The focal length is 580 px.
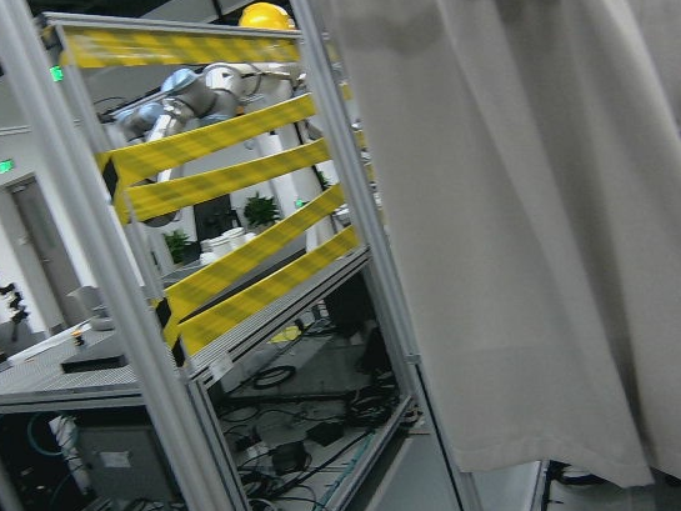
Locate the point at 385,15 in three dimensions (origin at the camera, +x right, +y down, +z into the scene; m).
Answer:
(0.079, -0.424, 1.025)

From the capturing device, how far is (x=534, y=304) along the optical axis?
3.391 feet

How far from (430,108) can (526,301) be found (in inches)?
15.31

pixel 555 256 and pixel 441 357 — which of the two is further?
pixel 441 357

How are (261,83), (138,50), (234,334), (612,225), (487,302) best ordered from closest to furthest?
1. (612,225)
2. (487,302)
3. (138,50)
4. (234,334)
5. (261,83)

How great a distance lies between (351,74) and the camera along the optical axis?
1.035 metres

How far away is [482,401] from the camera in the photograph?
3.686ft

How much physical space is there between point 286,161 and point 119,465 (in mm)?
1291

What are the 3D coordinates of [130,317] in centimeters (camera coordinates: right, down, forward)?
(-21.6, 6.4, 59.7)

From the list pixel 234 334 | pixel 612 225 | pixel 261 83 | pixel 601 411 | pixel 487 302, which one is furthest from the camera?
pixel 261 83

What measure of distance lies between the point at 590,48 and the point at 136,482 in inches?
81.15

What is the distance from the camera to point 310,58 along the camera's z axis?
1.075 metres

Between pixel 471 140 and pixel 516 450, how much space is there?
0.604 meters

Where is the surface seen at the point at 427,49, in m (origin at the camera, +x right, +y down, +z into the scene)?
(0.153, -0.361, 1.016)

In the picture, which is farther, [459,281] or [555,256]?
[459,281]

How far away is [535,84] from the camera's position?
36.57 inches

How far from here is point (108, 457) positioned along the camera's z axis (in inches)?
86.07

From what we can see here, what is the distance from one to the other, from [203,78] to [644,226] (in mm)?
1659

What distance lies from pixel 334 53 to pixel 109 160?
2.156 ft

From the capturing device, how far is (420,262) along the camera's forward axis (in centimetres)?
108.5

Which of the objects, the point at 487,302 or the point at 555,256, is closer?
the point at 555,256

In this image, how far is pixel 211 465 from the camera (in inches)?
25.71

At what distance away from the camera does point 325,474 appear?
2.185 m
